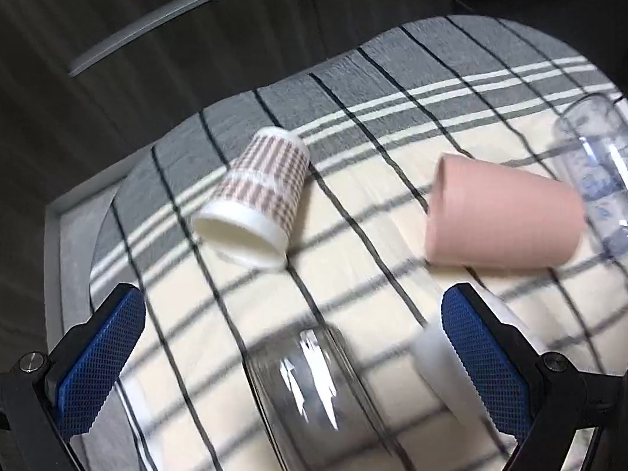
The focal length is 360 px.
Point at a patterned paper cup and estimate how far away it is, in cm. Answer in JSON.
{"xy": [257, 191], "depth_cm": 24.4}
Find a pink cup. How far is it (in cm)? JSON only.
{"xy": [503, 220], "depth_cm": 19.1}
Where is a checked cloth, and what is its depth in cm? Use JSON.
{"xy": [415, 91], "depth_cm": 33.3}
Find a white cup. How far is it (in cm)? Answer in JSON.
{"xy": [444, 367], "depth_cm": 16.6}
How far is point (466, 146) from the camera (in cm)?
29.0
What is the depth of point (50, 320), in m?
0.780
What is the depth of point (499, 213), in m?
0.191
